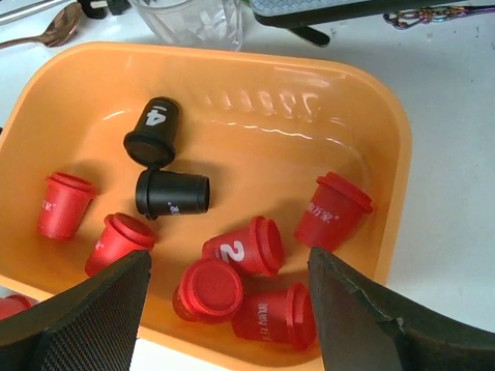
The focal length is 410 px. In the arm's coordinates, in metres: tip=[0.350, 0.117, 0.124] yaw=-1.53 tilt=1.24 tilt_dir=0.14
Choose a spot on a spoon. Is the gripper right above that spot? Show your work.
Spoon: pixel (63, 25)
Where the gripper would land: (261, 295)
Gap right in the picture ~ -0.169 m
Gap up in the picture ~ 0.239 m
Picture right, in the arm's axes = (cos(yaw), sin(yaw)) = (cos(-1.53), sin(-1.53)) = (0.041, -0.999)
Picture up, in the arm's axes = (-sin(yaw), cos(yaw)) = (0.999, 0.041)
Move = gap right * picture right + gap up * picture up = -0.169 * (0.041, -0.999) + 0.239 * (0.999, 0.041) = (0.232, 0.179) m
New position = tip + move = (0.350, 0.117) + (0.232, 0.179) = (0.582, 0.296) m
Length of the move = sqrt(0.232**2 + 0.179**2) = 0.293 m
Lined up (within 0.02 m)? 0.293 >= 0.02, so no
